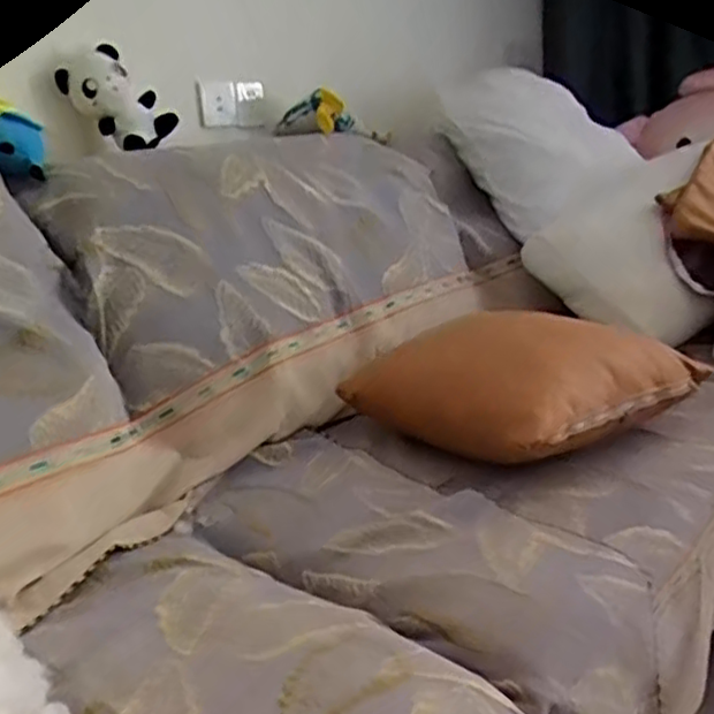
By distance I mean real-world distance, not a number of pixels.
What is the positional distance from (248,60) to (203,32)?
0.122 m

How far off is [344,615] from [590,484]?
44.4 centimetres

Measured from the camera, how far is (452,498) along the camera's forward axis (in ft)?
3.500

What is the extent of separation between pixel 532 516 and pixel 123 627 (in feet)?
1.770

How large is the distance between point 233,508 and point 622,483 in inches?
22.53

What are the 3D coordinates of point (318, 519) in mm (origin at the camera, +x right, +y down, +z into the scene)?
(-56, 235, 1090)

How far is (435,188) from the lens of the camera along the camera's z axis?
1787mm

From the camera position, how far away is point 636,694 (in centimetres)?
89.8

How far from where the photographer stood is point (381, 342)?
1.532 meters

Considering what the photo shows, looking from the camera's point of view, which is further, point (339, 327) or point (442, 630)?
point (339, 327)

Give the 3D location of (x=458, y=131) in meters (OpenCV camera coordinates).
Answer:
(0.236, -0.521, 1.750)

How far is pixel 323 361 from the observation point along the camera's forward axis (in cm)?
135.9

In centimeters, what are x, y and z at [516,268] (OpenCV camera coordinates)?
(39.5, -21.8, 187.2)

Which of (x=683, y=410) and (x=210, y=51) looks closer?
(x=683, y=410)

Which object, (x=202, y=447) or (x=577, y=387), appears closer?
(x=577, y=387)

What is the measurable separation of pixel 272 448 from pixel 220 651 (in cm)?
51.6

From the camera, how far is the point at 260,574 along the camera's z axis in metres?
0.996

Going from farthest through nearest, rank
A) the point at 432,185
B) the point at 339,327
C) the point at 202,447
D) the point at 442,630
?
the point at 432,185
the point at 339,327
the point at 202,447
the point at 442,630

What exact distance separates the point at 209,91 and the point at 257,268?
22.42 inches

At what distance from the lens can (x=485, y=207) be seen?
1.852 meters

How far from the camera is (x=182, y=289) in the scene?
4.074 feet

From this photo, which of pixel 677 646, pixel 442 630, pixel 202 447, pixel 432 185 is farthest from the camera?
pixel 432 185

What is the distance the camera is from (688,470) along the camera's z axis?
3.812ft
